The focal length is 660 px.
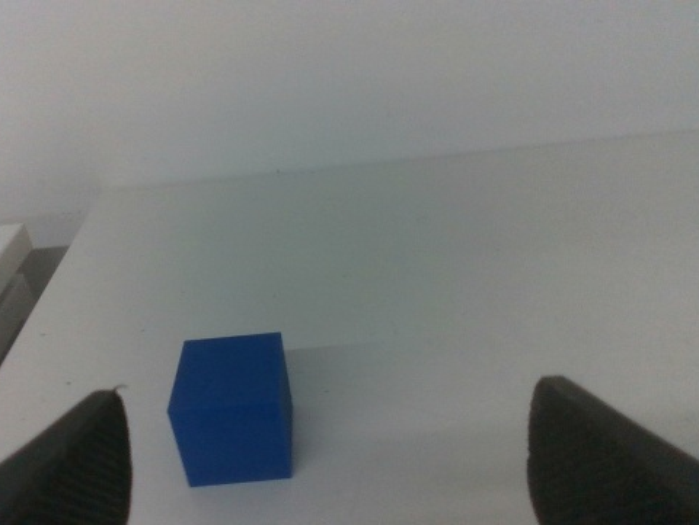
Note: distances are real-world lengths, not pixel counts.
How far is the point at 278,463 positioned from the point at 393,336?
0.403 feet

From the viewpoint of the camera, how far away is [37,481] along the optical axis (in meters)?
0.083

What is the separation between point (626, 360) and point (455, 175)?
10.24 inches

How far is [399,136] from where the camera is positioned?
2.008 ft

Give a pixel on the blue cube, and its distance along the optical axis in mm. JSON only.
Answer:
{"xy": [232, 406], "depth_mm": 284}

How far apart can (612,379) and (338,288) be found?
0.178 metres

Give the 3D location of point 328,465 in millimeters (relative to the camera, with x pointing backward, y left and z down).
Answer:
(-320, 10, 98)

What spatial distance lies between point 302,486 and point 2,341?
0.305 meters

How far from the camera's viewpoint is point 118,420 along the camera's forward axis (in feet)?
0.364

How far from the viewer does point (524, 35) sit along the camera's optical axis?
22.52 inches

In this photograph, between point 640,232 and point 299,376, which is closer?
point 299,376

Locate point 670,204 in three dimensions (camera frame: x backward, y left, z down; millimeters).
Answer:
(-516, -241, -43)

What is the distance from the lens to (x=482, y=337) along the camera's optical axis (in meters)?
0.397

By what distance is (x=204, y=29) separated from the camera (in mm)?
549

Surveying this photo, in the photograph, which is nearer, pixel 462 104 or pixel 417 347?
pixel 417 347

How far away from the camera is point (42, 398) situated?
375 millimetres

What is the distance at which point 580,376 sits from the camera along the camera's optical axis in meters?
0.363

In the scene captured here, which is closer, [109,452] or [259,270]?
[109,452]
